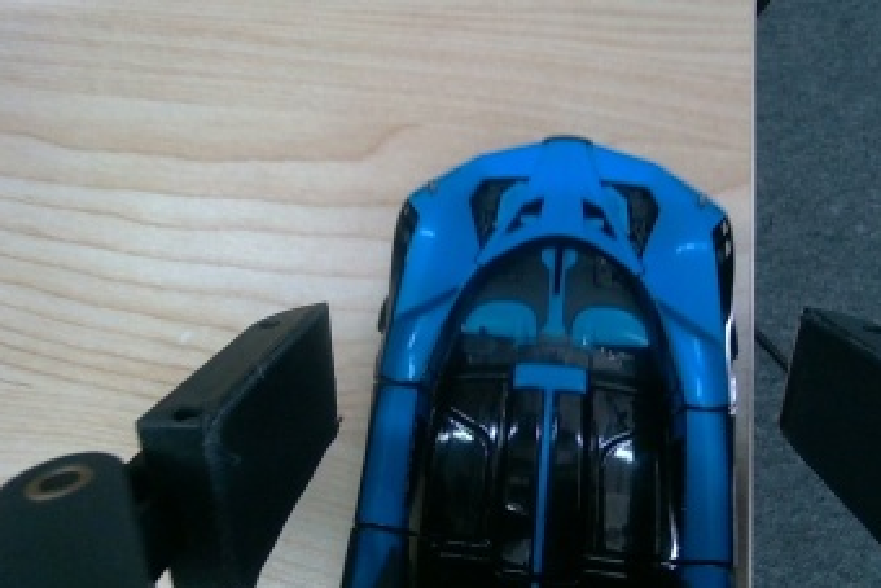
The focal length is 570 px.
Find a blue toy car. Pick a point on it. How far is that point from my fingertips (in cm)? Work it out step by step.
Where the fingertips would meet: pixel (546, 343), depth ≈ 11.2 cm
Blue toy car: pixel (545, 511), depth ≈ 7.4 cm
Ahead = object depth − fingertip depth = 7.4 − 11.2 = -3.8 cm
Right of the fingertips ≈ -0.3 cm
Down from the fingertips ≈ 2.0 cm
Distance = √(ahead² + right² + down²) = √((-3.8)² + (-0.3)² + 2.0²) = 4.3 cm
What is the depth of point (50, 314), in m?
0.140
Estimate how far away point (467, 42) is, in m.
0.163
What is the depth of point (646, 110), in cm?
14.9
